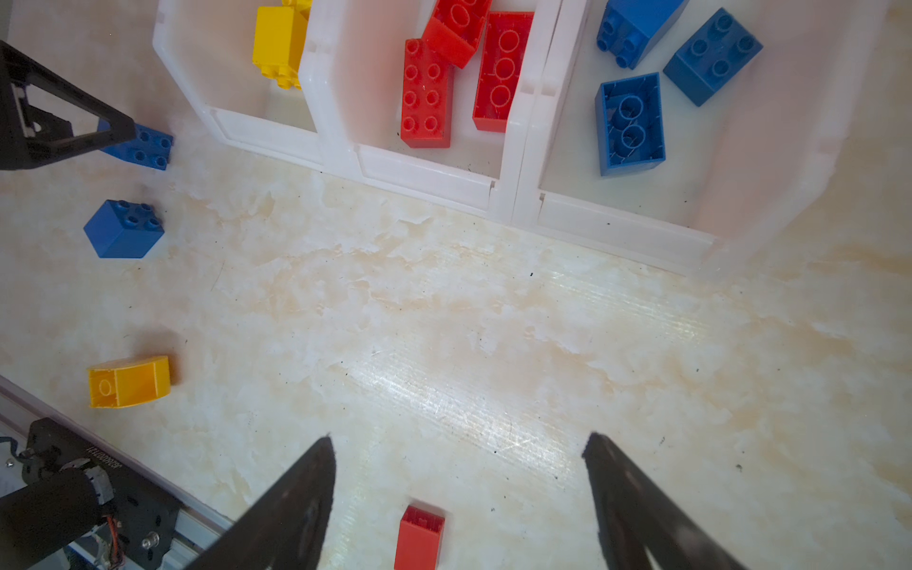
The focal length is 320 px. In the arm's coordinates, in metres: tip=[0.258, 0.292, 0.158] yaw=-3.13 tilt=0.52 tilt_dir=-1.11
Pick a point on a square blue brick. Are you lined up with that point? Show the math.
Square blue brick: pixel (628, 99)
Where the gripper would land: (504, 345)
Offset right in the image ≈ 0.077 m
Offset up in the image ≈ 0.146 m
Image right, in the arm's axes = (cos(yaw), sin(yaw)) = (cos(-3.13), sin(-3.13)) = (-1.000, -0.012)
Image up, in the arm's axes = (-sin(yaw), cos(yaw)) = (0.012, -1.000)
Move = offset right × image right + offset up × image up = 0.077 × (-1.000, -0.012) + 0.146 × (0.012, -1.000) = (-0.075, -0.147) m
Goal = tip + move = (0.258, 0.292) + (-0.075, -0.147) = (0.183, 0.145) m
Length of the move = √((-0.075)² + (-0.147)²) = 0.165 m
Lined up (within 0.02 m)? 0.165 ≥ 0.02, so no
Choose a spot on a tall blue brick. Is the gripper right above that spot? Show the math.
Tall blue brick: pixel (638, 22)
Where the gripper would land: (504, 345)
Offset right in the image ≈ 0.079 m
Offset up in the image ≈ 0.180 m
Image right, in the arm's axes = (cos(yaw), sin(yaw)) = (cos(-3.13), sin(-3.13)) = (-1.000, -0.012)
Image up, in the arm's axes = (-sin(yaw), cos(yaw)) = (0.012, -1.000)
Move = offset right × image right + offset up × image up = 0.079 × (-1.000, -0.012) + 0.180 × (0.012, -1.000) = (-0.077, -0.181) m
Goal = tip + move = (0.258, 0.292) + (-0.077, -0.181) = (0.181, 0.111) m
Length of the move = √((-0.077)² + (-0.181)²) = 0.197 m
Lined up (within 0.02 m)? 0.197 ≥ 0.02, so no
